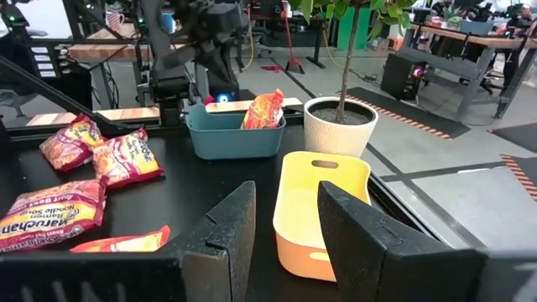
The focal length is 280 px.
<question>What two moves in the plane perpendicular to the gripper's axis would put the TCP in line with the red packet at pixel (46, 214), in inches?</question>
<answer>left 13.1 inches, down 6.7 inches</answer>
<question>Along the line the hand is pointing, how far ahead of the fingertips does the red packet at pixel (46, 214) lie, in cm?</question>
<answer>24.2 centimetres</answer>
